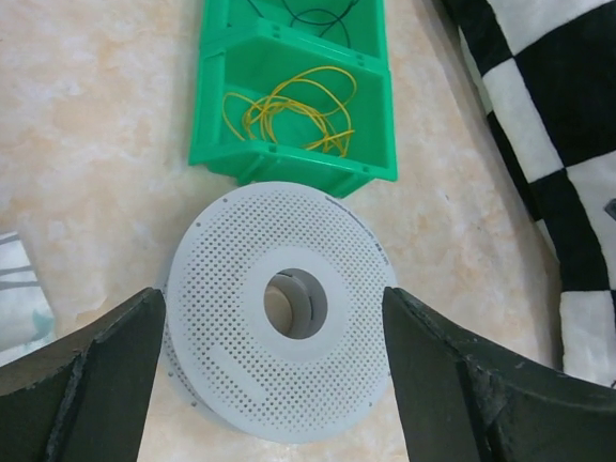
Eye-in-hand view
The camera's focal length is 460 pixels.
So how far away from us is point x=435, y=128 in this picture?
By my estimate, point x=435, y=128 is 59.3 cm from the camera.
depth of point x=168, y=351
The camera sees point x=168, y=351 at a depth of 36.0 cm.
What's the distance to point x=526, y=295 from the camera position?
Measured from the camera, point x=526, y=295 is 57.9 cm away.
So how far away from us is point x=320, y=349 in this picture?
The camera sees point x=320, y=349 at a depth of 35.3 cm.
